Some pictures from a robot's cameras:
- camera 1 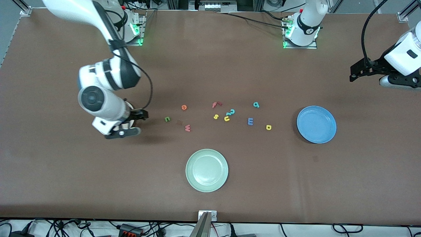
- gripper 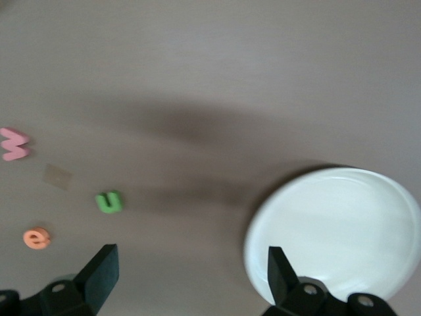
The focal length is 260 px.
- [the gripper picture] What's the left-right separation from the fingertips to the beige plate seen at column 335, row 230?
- 16.1 centimeters right
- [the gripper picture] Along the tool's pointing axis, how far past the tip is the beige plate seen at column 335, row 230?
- ~13.5 centimeters
